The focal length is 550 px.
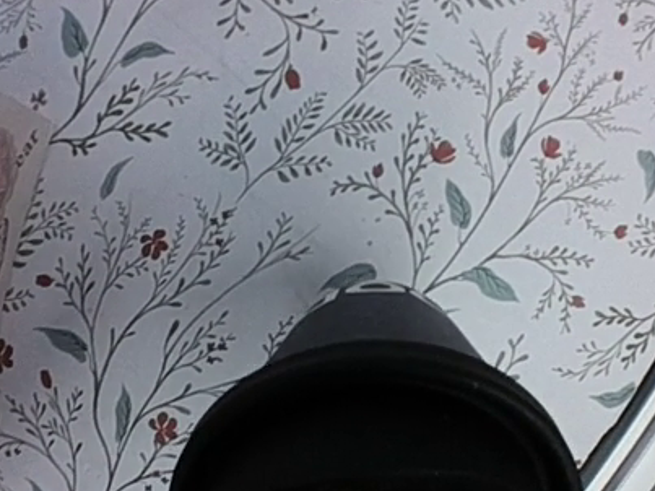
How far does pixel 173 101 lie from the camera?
25.8cm

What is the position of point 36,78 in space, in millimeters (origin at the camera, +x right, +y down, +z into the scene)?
(-154, -88, 258)

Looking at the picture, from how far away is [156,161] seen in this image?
0.841ft

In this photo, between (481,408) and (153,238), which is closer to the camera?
(481,408)

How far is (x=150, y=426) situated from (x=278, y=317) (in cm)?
8.4

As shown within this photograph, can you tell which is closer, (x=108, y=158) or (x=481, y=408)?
(x=481, y=408)

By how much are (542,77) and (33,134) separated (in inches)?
9.91

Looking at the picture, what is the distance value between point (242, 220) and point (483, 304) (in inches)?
4.71

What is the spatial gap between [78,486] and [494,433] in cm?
23.9

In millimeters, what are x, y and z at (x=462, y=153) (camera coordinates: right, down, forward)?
(64, -44, 257)

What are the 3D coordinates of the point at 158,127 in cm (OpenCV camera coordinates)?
(-8.2, -5.7, 25.7)

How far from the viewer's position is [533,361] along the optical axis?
0.25m

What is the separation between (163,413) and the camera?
0.823 feet

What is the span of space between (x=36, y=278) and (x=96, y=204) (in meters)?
0.05

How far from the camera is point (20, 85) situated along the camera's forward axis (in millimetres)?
258

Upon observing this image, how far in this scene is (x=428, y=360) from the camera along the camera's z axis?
9.8cm

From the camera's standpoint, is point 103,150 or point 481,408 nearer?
point 481,408

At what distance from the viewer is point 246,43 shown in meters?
0.26

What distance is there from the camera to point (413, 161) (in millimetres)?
257

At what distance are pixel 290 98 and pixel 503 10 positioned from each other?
12.0cm

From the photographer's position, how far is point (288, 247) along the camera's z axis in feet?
0.84
